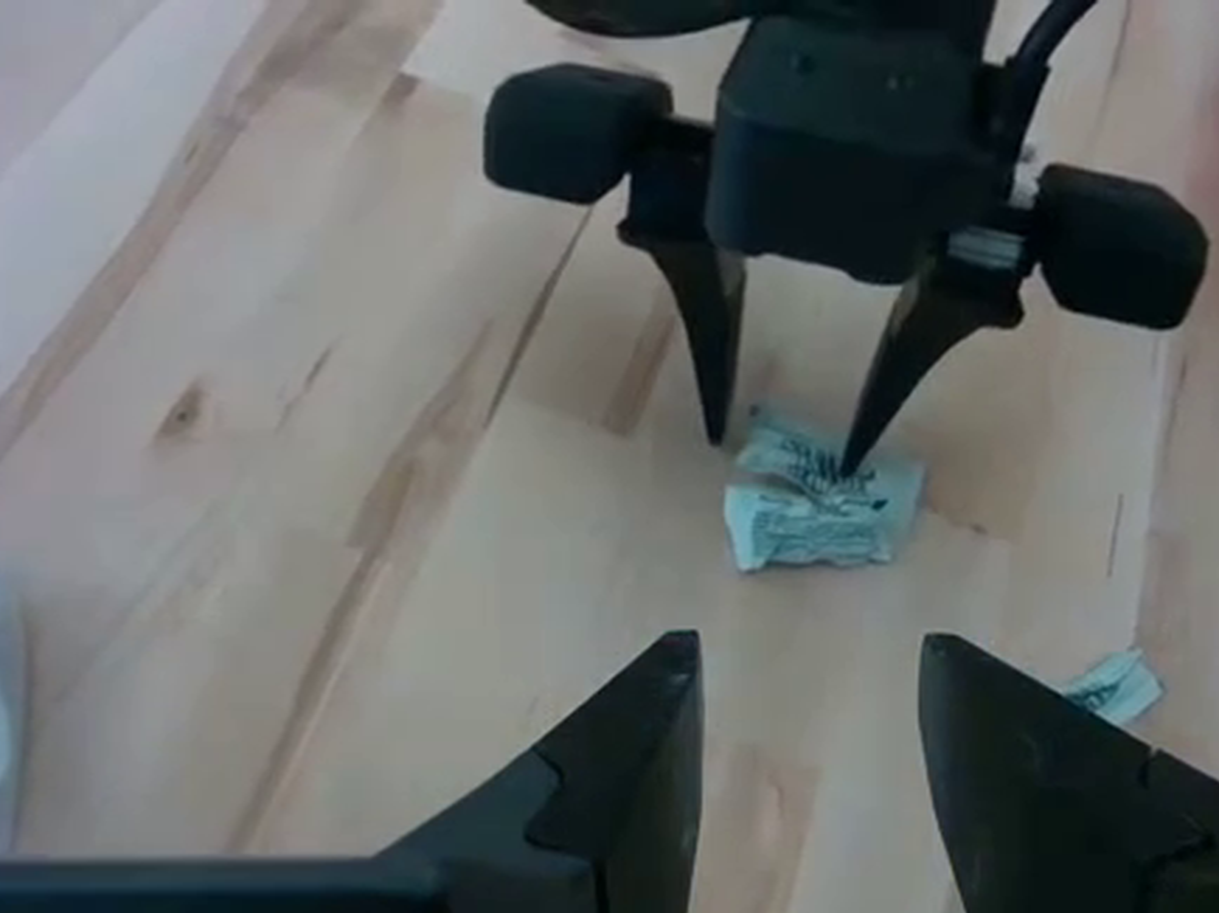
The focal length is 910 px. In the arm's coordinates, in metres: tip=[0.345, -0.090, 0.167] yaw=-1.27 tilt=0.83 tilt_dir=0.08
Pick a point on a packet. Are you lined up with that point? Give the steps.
Packet: pixel (815, 512)
Spot straight below the gripper: (633, 833)
Error right in the picture ≈ 0.050 m
Error up in the picture ≈ 0.096 m
Picture right, in the arm's axes = (cos(yaw), sin(yaw)) = (cos(-1.27), sin(-1.27)) = (0.296, -0.955)
Picture up, in the arm's axes = (-sin(yaw), cos(yaw)) = (0.955, 0.296)
Move = error right × picture right + error up × picture up = 0.050 × (0.296, -0.955) + 0.096 × (0.955, 0.296) = (0.106, -0.019) m
New position = tip + move = (0.345, -0.090) + (0.106, -0.019) = (0.451, -0.109) m
Length of the move = √(0.106² + (-0.019)²) = 0.108 m
Lined up (within 0.02 m)? 0.108 ≥ 0.02, so no
